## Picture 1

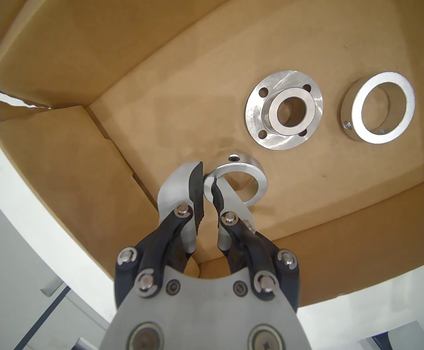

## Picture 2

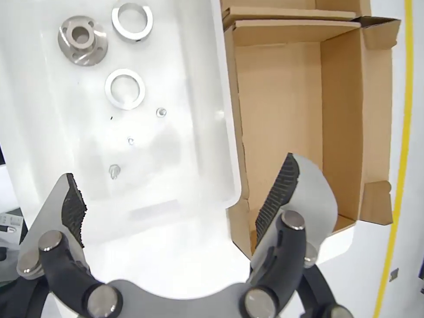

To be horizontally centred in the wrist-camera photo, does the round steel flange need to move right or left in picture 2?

Right.

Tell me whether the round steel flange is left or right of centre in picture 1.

Right.

